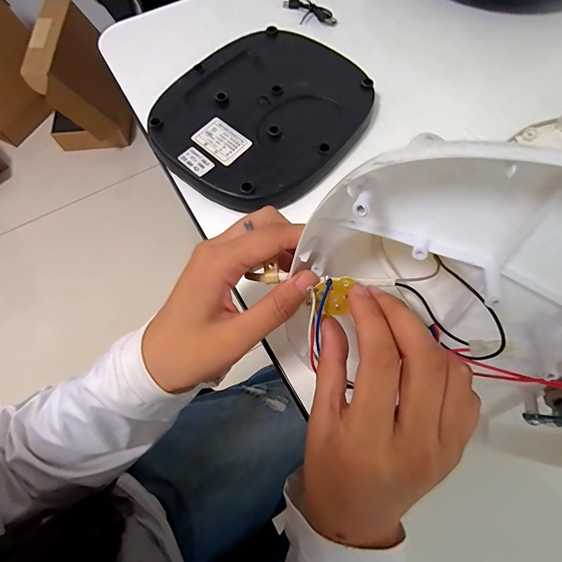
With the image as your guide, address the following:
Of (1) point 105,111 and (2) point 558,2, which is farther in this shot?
(1) point 105,111

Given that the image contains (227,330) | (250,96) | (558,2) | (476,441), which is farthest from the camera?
(558,2)

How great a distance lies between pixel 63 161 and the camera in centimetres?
124.6

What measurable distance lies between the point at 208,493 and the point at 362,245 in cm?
34.1

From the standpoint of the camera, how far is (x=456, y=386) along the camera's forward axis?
15.0cm

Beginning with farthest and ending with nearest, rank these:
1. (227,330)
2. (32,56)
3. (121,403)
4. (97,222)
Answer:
(97,222) → (32,56) → (121,403) → (227,330)

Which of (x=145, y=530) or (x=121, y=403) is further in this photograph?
(x=145, y=530)

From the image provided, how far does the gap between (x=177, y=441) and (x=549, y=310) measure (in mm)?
396

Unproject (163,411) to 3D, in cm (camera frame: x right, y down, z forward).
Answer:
(-7.9, 8.7, 22.4)

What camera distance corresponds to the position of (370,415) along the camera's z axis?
14.3cm

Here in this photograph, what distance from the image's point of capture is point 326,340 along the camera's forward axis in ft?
0.628

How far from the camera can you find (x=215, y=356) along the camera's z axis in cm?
17.5

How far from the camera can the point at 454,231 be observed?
0.159m

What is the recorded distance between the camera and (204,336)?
17.3 centimetres

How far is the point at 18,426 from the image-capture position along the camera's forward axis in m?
0.244

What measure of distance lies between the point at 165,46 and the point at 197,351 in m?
0.473

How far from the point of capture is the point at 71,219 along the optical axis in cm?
121.4

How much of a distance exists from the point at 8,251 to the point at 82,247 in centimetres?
22.9

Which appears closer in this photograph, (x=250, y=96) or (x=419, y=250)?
(x=419, y=250)

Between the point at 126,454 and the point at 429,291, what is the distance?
0.256 metres

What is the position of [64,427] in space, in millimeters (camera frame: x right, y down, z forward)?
(-144, 97, 221)

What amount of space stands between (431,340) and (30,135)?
1576 millimetres

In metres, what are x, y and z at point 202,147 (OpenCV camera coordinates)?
(-0.074, -0.126, 0.315)
